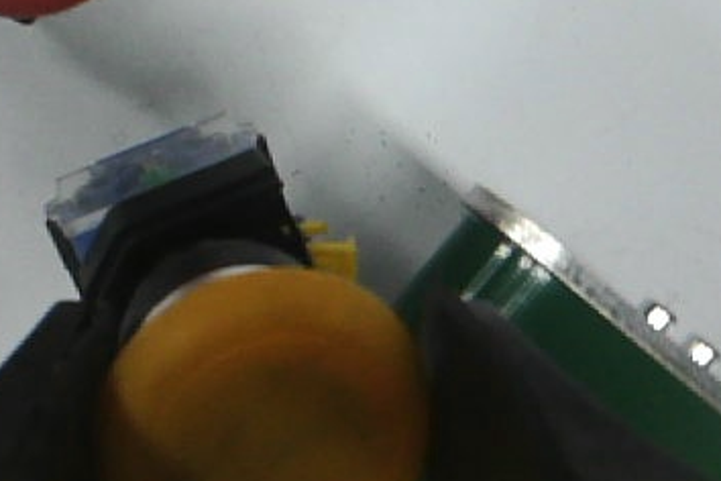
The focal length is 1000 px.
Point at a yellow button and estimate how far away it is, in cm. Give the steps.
Position in the image: (265, 420)
Opposite edges: (101, 449), (427, 412)
Apparent span = sqrt((427 - 101)^2 + (449 - 412)^2) = 328 px
Real span ≈ 3.7 cm
Distance = focal length * real span / apparent span = 1000 * 3.7 / 328 = 11.3 cm
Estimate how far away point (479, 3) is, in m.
0.240
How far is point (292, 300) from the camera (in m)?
0.108
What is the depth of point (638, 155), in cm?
25.8
